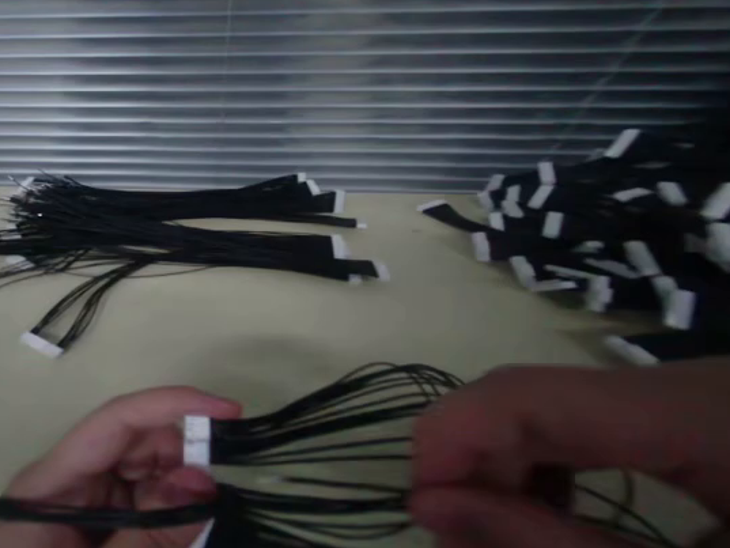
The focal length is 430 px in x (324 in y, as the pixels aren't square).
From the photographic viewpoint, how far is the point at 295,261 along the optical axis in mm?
372

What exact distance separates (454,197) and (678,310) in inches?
7.94

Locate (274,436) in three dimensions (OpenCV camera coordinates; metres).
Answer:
(-0.030, 0.072, 0.160)

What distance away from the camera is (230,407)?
154 mm

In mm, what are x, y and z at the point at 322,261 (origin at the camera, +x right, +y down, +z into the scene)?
(-31, -13, 378)

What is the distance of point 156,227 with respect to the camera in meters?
0.357

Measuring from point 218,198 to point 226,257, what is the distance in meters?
0.109

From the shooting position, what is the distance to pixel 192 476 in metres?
0.139

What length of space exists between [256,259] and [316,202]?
12.8 centimetres

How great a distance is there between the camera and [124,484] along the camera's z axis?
5.95 inches

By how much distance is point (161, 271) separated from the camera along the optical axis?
31.9 centimetres

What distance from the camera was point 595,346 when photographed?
36.0cm

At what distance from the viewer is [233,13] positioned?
468 mm

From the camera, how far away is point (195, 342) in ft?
0.904

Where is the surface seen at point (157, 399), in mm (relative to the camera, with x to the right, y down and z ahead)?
(-67, 59, 145)

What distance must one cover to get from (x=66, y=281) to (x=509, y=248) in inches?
14.32

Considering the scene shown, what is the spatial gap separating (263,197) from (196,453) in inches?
13.54
